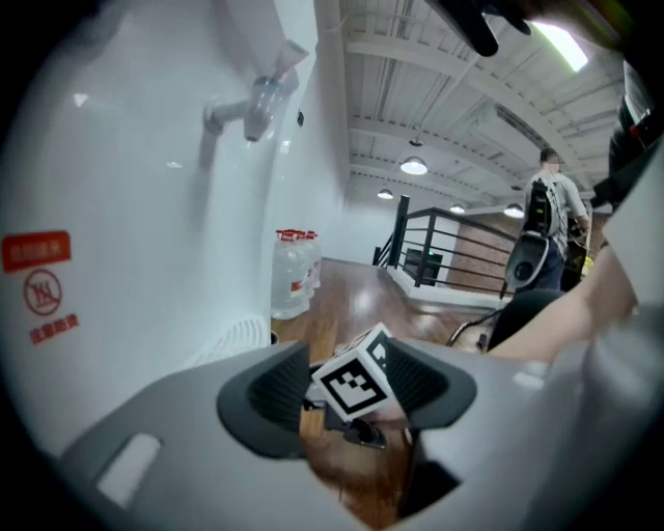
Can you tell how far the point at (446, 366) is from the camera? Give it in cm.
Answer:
Around 6.0 centimetres.
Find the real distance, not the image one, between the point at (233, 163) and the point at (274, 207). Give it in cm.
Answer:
It comes to 6.6 centimetres.
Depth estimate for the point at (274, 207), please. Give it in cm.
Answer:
16.9 centimetres.
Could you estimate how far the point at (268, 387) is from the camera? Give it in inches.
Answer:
About 2.5 inches from the camera.
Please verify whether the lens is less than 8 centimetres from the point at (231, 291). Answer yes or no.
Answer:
no
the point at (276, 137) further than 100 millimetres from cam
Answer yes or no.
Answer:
yes
